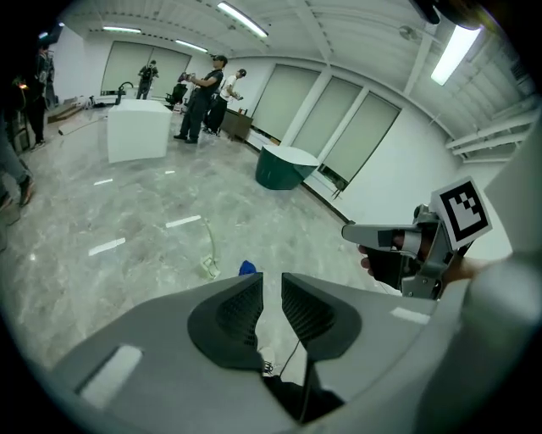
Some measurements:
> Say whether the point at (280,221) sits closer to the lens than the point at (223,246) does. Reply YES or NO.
NO
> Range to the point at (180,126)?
roughly 2.34 m
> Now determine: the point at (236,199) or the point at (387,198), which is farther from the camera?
the point at (387,198)
